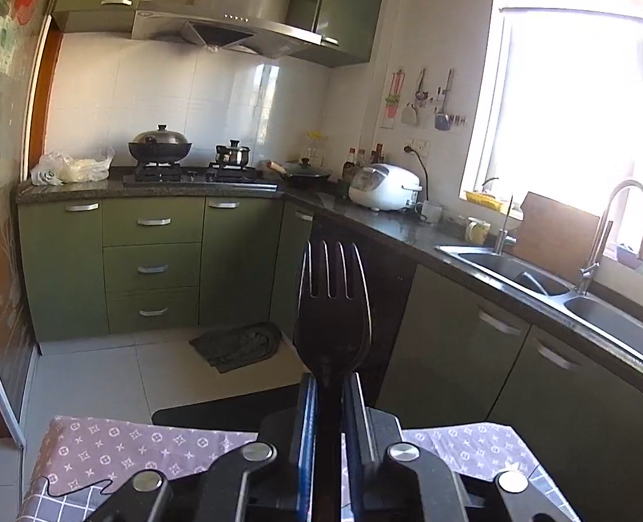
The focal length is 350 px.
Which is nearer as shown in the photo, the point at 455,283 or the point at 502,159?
the point at 455,283

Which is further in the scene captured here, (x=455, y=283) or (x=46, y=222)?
(x=46, y=222)

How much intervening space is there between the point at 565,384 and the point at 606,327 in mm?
381

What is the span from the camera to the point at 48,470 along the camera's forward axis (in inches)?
8.91

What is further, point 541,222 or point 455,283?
point 541,222

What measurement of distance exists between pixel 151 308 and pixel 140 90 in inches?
47.04

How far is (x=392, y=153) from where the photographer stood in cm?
184.3

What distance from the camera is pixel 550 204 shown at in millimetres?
1158

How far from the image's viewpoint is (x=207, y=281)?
5.480 feet

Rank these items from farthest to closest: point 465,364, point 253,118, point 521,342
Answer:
point 253,118 → point 465,364 → point 521,342

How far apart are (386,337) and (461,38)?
4.931ft

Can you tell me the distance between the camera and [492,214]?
138.7 centimetres

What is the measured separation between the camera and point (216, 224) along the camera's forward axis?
1.585 meters

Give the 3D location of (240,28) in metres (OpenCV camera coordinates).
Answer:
(-0.392, -1.147, 1.413)

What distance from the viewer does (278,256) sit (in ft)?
5.936

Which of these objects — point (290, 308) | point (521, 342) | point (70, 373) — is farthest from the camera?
point (290, 308)

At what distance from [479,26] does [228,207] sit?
153.3cm

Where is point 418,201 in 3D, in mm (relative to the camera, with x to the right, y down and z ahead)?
(486, -310, 1719)

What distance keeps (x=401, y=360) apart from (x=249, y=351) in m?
0.898

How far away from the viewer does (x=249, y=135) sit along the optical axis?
2038 mm

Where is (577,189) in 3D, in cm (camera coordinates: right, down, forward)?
(101.8, -32.0, 111.7)

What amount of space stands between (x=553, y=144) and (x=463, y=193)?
0.489 meters

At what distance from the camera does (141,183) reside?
1.407 meters
